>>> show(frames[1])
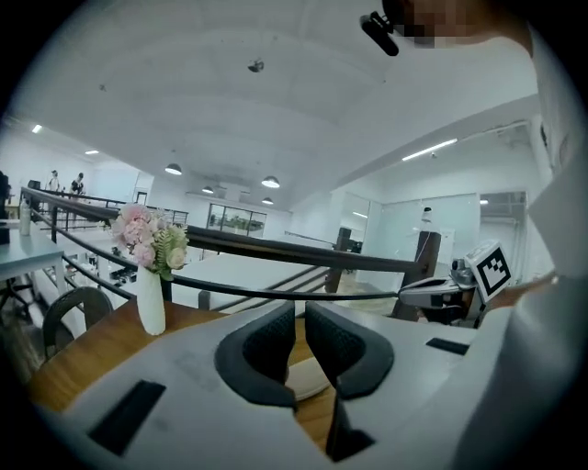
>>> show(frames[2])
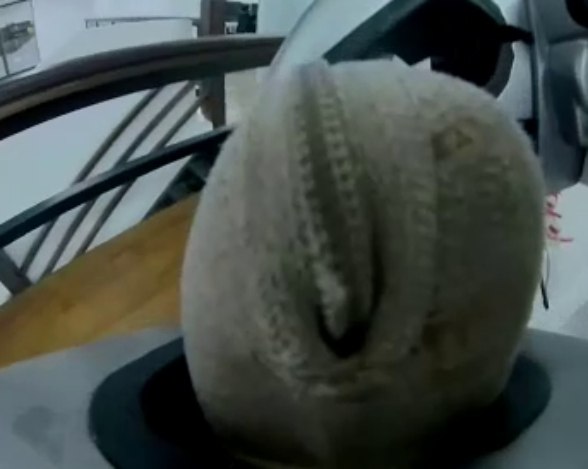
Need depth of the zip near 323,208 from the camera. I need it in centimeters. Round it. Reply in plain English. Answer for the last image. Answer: The z-distance from the camera to the zip near 323,208 is 6 cm.
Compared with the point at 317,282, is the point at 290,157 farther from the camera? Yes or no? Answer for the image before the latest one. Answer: Yes.
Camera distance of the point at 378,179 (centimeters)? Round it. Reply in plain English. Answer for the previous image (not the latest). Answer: The point at 378,179 sits 326 cm from the camera.
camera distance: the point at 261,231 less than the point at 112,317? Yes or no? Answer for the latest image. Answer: Yes.
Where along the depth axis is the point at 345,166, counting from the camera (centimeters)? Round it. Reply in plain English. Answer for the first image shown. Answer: The point at 345,166 lies at roughly 221 cm from the camera.
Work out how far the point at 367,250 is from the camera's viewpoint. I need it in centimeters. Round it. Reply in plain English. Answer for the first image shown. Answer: The depth of the point at 367,250 is 335 cm.
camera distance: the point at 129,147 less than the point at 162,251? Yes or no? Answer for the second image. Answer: No.
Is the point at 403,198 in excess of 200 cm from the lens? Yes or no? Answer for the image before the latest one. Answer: Yes.
